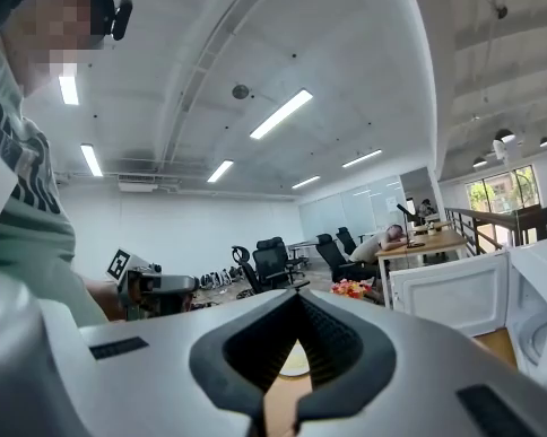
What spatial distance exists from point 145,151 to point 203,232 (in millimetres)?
2741

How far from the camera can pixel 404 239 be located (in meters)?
1.84

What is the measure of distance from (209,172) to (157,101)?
2.80 meters

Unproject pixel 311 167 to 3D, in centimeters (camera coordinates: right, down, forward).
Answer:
(144.5, -198.7, 634.0)

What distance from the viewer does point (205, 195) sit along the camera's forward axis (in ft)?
17.80

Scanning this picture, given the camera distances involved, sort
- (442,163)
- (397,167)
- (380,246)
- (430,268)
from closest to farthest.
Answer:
(430,268)
(380,246)
(442,163)
(397,167)

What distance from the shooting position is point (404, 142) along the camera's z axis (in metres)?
3.98

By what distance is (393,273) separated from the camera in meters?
0.41

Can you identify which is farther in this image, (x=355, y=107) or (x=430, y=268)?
(x=355, y=107)

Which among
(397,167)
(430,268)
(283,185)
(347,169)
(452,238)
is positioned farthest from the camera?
(283,185)

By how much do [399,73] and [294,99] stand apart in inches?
91.07

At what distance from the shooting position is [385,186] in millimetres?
4586

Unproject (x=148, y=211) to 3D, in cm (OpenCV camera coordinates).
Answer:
(-358.0, -16.2, 445.3)

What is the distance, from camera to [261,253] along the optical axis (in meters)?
2.86

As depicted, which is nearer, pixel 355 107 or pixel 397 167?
pixel 355 107

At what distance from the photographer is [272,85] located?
2.45 m

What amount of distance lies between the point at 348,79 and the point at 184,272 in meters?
6.05

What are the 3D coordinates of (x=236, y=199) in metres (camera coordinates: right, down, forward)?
(-1.293, -0.665, 5.977)

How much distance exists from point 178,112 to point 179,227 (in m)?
3.32

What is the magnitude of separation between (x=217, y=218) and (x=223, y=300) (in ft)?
8.79

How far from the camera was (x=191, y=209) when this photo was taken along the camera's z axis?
5123 millimetres

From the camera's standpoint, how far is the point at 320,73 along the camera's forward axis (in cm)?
223.3

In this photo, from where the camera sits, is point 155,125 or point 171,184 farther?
point 171,184
